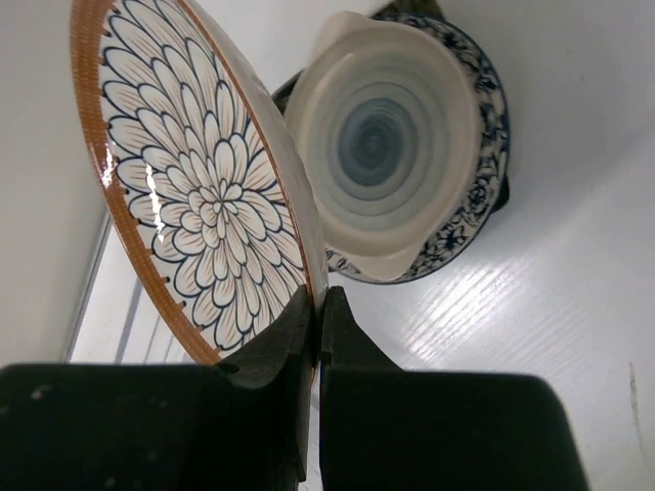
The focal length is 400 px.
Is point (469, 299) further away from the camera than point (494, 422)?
yep
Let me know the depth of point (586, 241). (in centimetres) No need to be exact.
That's 28cm.
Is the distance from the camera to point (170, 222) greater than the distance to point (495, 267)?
nope
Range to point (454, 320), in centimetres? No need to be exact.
35cm from the camera.
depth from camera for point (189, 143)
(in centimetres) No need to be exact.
About 21cm.
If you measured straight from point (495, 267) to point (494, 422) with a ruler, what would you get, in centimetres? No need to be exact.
I'd say 32cm.
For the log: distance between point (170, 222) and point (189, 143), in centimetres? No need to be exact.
I get 6cm.
